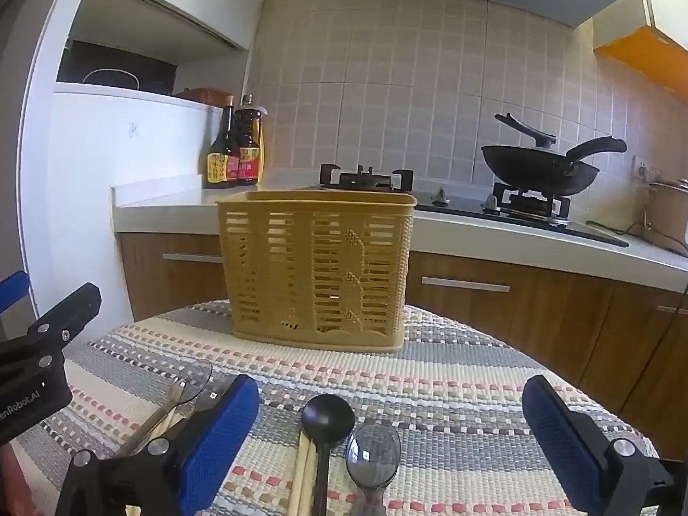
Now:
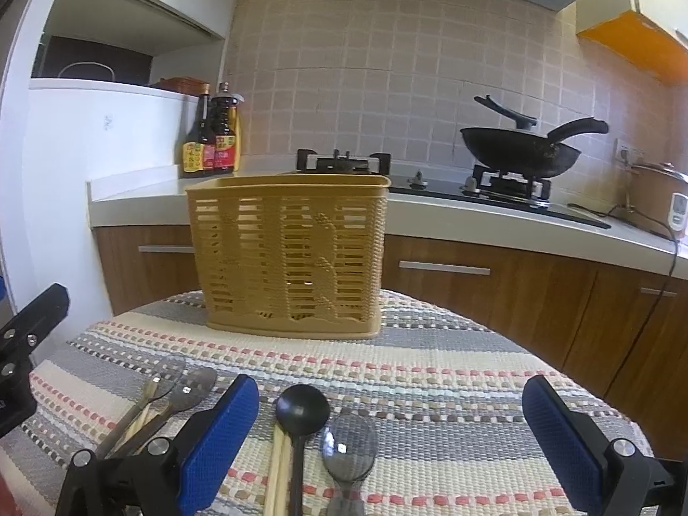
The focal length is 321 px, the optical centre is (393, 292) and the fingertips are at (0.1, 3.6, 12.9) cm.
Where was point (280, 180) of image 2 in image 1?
[309, 196]
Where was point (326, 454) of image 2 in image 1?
[350, 461]
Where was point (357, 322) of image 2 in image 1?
[381, 335]
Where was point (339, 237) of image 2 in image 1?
[366, 253]
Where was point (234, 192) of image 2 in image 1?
[264, 206]
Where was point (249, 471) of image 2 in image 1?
[274, 475]
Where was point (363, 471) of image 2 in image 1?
[386, 478]
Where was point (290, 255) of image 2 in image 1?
[317, 269]
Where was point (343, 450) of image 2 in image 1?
[367, 458]
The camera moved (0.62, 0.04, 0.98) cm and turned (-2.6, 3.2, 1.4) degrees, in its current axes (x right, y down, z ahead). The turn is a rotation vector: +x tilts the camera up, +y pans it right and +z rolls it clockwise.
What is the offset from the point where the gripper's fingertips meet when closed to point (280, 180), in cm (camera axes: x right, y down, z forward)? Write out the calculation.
Match in image 1: (309, 196)
Lens distortion: too large to triangulate
Depth ≈ 29.8 cm
Right of the camera ≈ -11.5 cm
Down from the camera ≈ -11.4 cm
Offset = (right, down, depth) - fingertips = (-11.5, -11.4, 29.8) - (0.1, 3.6, 12.9) = (-11.6, -15.0, 16.9) cm
Is that point where the fingertips would close? no
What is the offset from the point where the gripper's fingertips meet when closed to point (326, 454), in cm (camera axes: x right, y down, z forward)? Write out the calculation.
Match in image 1: (350, 461)
Lens distortion: too large to triangulate
Depth ≈ 17.6 cm
Right of the camera ≈ -4.1 cm
Down from the camera ≈ 10.0 cm
Offset = (right, down, depth) - fingertips = (-4.1, 10.0, 17.6) - (0.1, 3.6, 12.9) = (-4.2, 6.4, 4.7) cm
Is that point where the fingertips would close? no
